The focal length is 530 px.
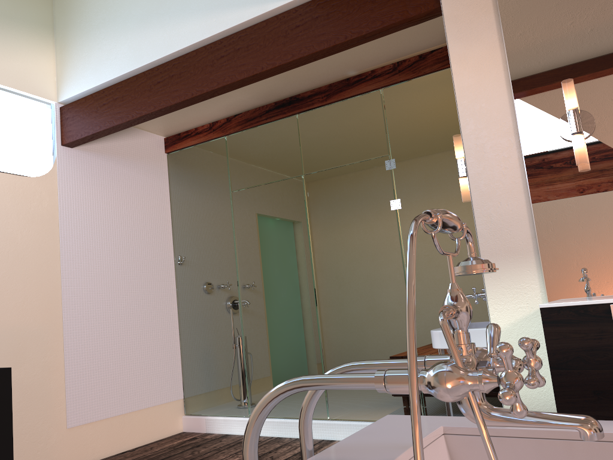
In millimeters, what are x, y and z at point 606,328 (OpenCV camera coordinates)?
(926, 239, 1639)

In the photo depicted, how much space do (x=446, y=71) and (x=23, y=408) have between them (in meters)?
3.42

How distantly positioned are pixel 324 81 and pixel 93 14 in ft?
5.52

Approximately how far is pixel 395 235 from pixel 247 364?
60.7 inches

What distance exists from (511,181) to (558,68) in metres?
0.47

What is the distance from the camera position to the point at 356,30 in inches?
104

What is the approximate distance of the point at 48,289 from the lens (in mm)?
3510

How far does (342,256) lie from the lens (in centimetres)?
371

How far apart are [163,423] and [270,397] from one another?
379 centimetres

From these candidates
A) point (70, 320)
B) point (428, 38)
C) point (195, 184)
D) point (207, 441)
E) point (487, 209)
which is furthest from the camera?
point (195, 184)

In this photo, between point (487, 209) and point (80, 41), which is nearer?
point (487, 209)

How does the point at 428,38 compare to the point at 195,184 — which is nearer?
the point at 428,38

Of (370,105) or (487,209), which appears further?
(370,105)

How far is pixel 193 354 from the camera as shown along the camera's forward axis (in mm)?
4375

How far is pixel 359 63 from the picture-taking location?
3.63 meters

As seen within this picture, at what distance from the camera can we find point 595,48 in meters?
2.05

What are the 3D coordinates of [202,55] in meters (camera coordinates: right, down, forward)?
(-0.62, -1.17, 3.16)

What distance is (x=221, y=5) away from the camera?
10.2 feet

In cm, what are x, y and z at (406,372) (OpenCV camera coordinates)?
(12, 15, 66)

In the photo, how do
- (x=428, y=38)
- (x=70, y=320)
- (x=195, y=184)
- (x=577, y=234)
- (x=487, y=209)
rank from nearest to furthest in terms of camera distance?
(x=577, y=234), (x=487, y=209), (x=428, y=38), (x=70, y=320), (x=195, y=184)

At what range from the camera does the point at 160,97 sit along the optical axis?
3304 mm

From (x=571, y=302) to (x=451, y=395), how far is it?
4.15 ft

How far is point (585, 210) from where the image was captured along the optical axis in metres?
2.01
